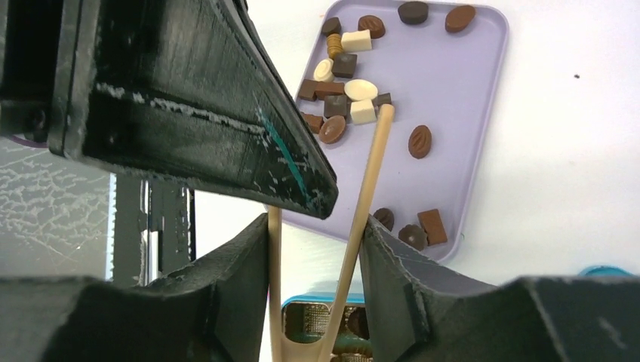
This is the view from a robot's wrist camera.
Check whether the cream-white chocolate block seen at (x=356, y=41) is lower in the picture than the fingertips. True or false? False
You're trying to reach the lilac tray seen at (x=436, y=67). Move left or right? Right
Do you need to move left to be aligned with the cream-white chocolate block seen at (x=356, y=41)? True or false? False
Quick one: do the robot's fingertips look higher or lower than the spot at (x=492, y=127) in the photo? Lower
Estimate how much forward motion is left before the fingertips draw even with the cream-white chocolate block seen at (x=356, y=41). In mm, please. ~300 mm
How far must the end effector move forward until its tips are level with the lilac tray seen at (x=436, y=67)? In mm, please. ~262 mm
